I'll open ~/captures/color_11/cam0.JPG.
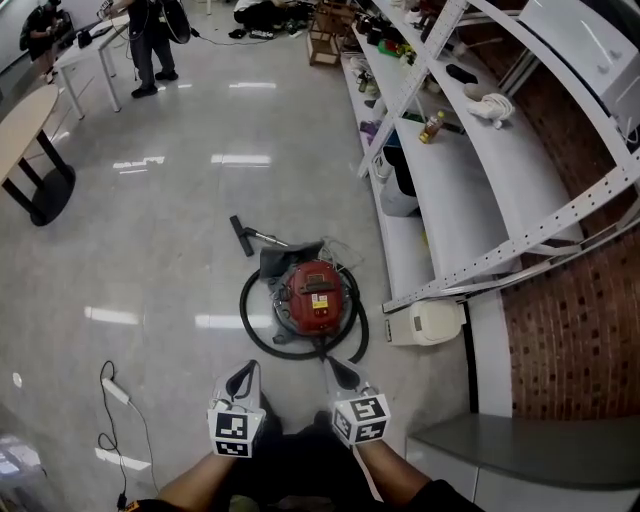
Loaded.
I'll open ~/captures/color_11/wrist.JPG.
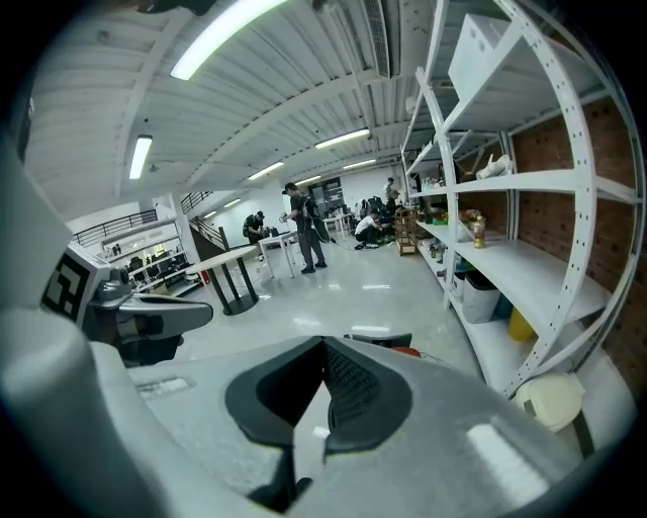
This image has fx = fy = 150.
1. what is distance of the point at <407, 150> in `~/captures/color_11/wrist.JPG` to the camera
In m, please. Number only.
2.16
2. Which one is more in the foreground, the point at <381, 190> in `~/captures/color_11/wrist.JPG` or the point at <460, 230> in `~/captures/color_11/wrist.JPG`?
point at <460, 230> in `~/captures/color_11/wrist.JPG`
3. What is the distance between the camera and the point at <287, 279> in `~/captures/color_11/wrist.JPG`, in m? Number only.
2.57
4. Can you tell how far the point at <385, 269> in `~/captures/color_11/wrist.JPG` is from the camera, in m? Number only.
2.16
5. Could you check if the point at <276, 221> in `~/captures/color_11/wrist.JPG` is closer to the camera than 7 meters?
Yes
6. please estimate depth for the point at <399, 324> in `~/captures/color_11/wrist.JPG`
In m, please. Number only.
1.14
